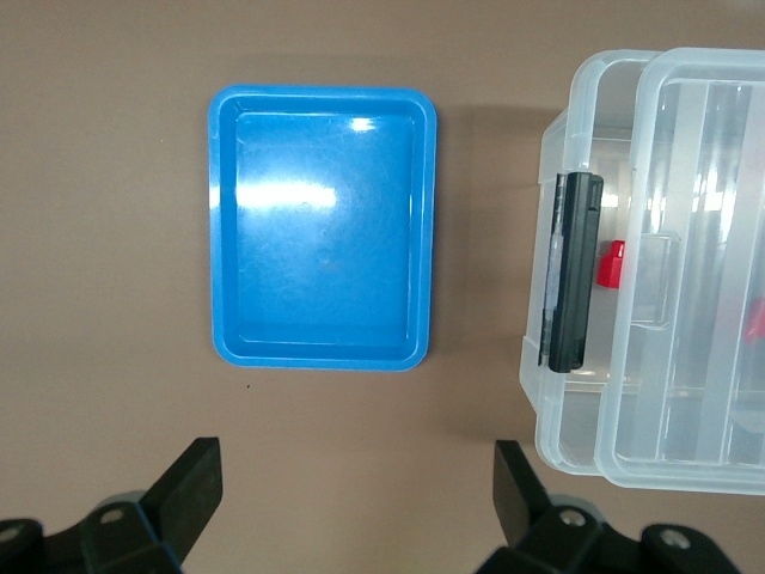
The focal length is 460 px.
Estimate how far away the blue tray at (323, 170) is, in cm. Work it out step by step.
Physical span: about 32.9 cm
Opposite edges: (317, 367), (323, 87)
Span in the image = sqrt((323 - 317)^2 + (367 - 87)^2) = 280 px
Distance from the camera = focal length * physical span / span in the image = 460 * 32.9 / 280 = 54.0 cm
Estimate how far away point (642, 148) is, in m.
0.404
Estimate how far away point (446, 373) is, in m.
0.601
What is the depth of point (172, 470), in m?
0.127
